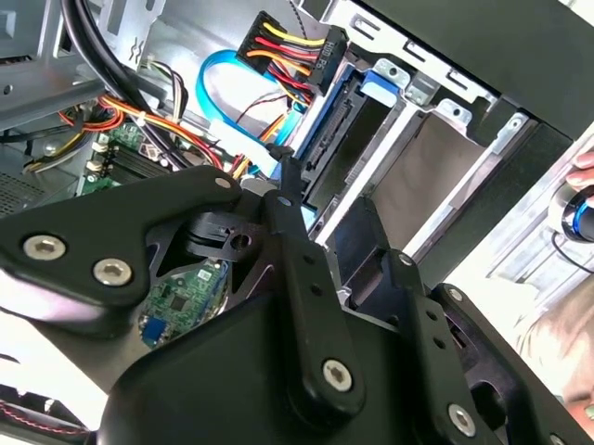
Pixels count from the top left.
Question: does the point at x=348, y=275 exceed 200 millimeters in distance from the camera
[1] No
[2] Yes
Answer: [1]

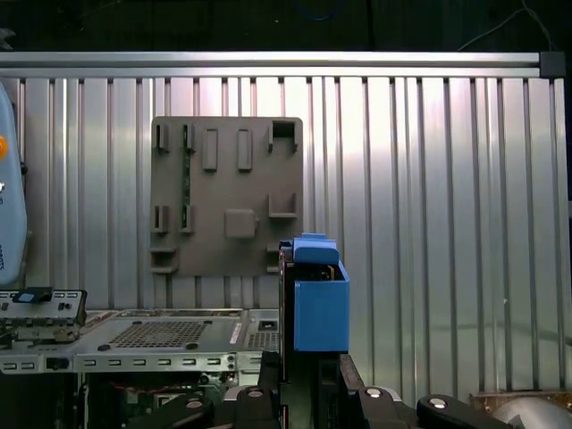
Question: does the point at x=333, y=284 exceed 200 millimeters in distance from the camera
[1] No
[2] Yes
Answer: [1]

